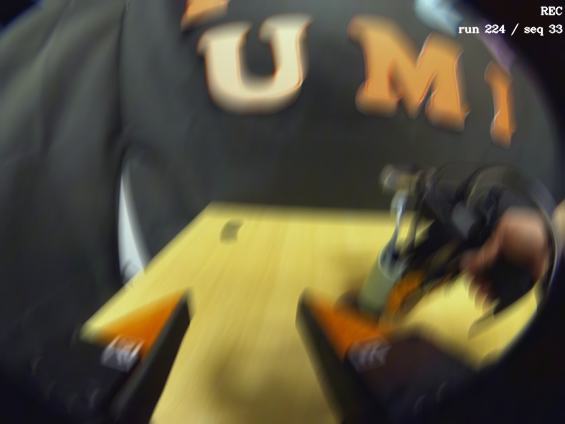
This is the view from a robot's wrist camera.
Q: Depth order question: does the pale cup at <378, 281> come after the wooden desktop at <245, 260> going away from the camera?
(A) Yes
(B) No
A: (B)
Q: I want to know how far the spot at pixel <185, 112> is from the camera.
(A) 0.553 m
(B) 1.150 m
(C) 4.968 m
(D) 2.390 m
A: (A)
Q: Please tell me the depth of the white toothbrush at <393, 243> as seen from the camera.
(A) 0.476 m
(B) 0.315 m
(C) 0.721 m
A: (B)
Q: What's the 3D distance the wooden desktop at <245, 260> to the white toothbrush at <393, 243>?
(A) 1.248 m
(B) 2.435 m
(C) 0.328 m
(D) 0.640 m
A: (C)
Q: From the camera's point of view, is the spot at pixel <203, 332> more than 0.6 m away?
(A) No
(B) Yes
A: (A)
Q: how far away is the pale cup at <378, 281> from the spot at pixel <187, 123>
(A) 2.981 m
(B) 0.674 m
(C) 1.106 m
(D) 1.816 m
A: (B)
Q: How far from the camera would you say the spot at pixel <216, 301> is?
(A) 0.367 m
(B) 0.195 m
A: (A)
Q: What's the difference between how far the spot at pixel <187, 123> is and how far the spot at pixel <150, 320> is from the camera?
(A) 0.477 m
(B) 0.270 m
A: (A)
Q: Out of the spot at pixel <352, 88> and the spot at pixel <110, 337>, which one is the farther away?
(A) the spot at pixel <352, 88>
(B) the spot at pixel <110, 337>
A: (A)
